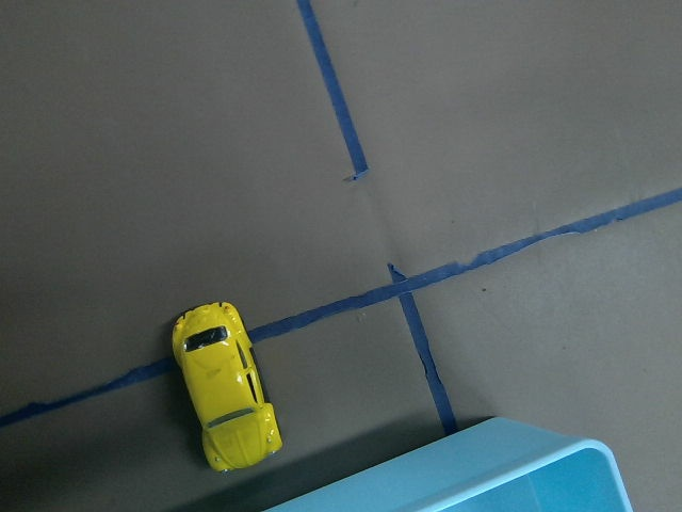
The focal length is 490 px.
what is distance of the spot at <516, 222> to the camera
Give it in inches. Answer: 14.4 in
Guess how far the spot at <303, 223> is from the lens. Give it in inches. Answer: 13.7 in
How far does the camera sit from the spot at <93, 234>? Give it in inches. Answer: 13.1 in
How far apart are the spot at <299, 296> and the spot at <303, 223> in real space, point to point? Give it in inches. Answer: 2.0 in
